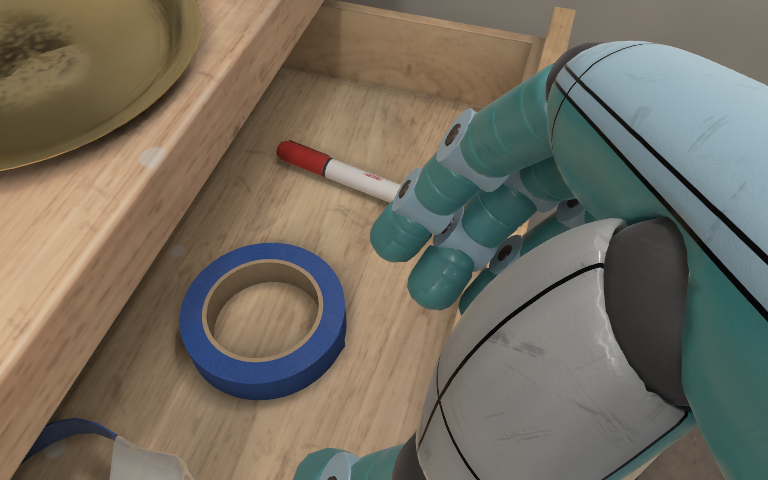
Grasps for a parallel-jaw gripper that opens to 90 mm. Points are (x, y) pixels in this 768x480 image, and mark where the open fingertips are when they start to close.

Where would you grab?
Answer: [[293, 324], [306, 236]]

